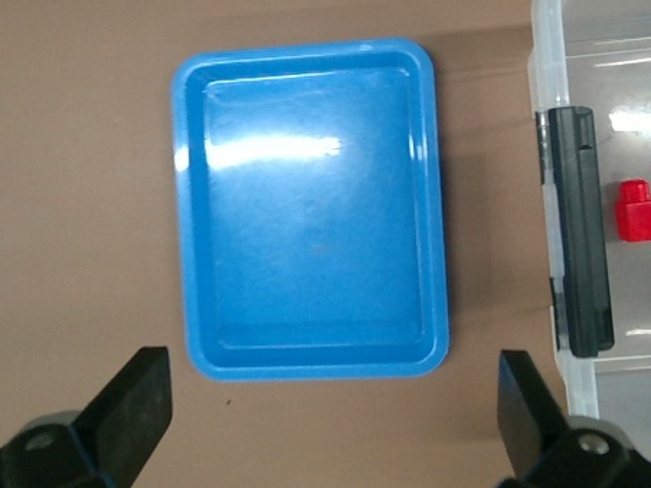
Which side of the blue tray at [185, 222] do I nudge, left or right, so it ends up closer to the middle of the image?
Left.
Which one could be packed into the other's tight-fitting case, the blue tray at [185, 222] or the red block at [640, 210]?
The red block.
On a crowded shelf, which would be easier to squeeze into a gap, the blue tray at [185, 222] or the red block at [640, 210]?
The red block.
